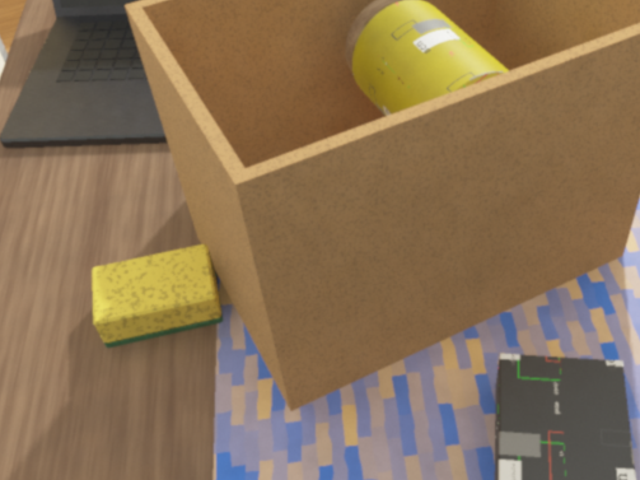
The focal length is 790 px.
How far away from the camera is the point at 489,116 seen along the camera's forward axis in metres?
0.455

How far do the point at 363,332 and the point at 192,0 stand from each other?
25.1cm

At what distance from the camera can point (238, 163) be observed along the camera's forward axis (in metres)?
0.417

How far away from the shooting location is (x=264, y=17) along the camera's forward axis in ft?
1.889

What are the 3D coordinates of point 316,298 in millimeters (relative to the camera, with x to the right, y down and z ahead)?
(-2, 37, 494)

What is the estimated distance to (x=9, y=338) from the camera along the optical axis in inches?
25.17

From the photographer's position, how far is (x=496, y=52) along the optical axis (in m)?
0.687

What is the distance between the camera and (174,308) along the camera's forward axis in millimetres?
604

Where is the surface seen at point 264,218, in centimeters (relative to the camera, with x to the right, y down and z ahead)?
(-3.0, -1.1, 43.0)

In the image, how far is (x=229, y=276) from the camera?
589 millimetres

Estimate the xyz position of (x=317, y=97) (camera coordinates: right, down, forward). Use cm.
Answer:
(-0.1, -11.4, 64.2)

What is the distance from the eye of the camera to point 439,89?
19.75 inches

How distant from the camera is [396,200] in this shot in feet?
1.533
